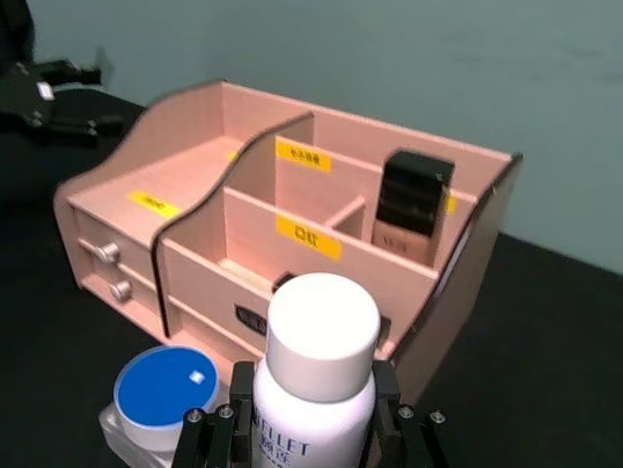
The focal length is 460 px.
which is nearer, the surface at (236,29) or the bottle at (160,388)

The bottle at (160,388)

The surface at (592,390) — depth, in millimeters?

318 millimeters

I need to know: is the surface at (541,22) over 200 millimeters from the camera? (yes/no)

Yes

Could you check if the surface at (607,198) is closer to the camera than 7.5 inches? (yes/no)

No

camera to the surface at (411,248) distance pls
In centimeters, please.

28.3 centimeters

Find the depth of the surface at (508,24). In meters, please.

0.417 meters

